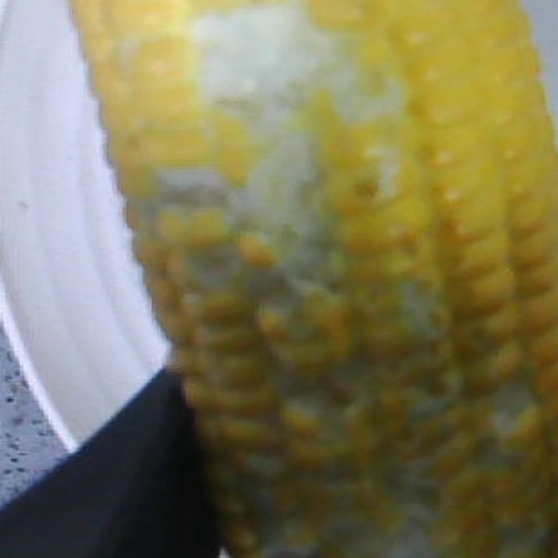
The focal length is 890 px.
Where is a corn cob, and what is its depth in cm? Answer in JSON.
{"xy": [300, 17], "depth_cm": 8.3}
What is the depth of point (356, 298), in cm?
8.9
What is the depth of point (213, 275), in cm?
9.1
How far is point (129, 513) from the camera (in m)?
0.078
